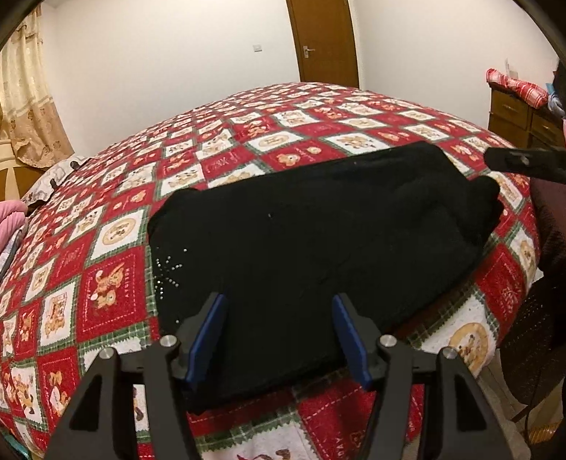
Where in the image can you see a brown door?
[324, 37]

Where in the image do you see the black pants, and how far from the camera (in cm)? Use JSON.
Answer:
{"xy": [320, 239], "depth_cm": 13.9}

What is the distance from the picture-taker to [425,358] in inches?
2.41

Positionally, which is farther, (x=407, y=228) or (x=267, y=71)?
(x=267, y=71)

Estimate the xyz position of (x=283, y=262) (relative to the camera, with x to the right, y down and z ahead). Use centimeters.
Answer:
(0.0, 1.9, 12.9)

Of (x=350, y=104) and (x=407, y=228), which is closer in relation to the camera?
(x=407, y=228)

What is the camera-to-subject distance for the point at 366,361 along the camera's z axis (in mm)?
63

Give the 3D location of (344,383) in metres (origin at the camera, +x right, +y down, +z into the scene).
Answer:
(0.038, 0.093, 0.109)

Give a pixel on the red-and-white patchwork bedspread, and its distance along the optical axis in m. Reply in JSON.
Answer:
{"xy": [111, 290], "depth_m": 0.164}

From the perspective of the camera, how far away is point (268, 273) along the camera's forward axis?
125 millimetres

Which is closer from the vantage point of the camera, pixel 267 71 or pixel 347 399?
pixel 347 399

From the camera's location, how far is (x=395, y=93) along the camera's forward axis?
205.6 centimetres

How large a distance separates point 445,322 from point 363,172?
14.1cm

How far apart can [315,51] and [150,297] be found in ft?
9.604

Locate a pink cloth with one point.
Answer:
[5,224]

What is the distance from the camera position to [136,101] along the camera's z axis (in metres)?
1.569

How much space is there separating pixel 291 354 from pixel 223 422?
0.230 feet

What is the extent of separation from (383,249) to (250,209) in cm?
9.5

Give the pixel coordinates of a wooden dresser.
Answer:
(522, 114)

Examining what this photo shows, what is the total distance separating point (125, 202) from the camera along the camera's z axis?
302 millimetres

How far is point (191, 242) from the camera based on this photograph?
0.477 feet

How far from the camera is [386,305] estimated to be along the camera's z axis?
0.107 metres
